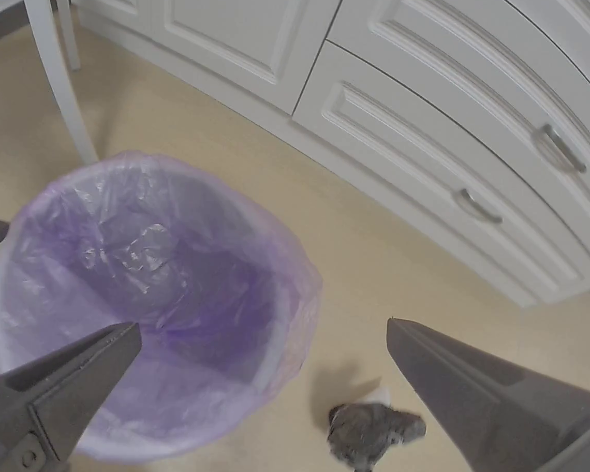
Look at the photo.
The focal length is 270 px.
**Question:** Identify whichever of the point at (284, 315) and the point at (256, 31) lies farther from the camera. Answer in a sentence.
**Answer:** Of the point at (284, 315) and the point at (256, 31), the one farther from the camera is the point at (256, 31).

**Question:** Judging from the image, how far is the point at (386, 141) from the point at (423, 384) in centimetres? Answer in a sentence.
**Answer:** In the real scene, the point at (386, 141) and the point at (423, 384) are separated by 45.2 cm, point to point.

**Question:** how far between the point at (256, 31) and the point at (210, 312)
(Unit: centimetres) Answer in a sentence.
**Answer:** The straight-line distance between the point at (256, 31) and the point at (210, 312) is 44.9 cm.

